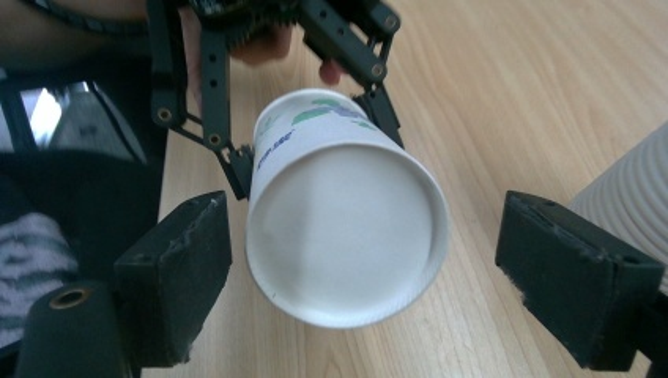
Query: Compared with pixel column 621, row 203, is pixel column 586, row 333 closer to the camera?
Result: yes
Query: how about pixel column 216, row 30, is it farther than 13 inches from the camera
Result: no
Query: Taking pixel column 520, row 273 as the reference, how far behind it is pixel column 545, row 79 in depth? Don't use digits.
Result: eight inches
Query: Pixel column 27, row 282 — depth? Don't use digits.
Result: nine inches
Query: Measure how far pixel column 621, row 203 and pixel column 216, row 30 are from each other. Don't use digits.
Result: eight inches
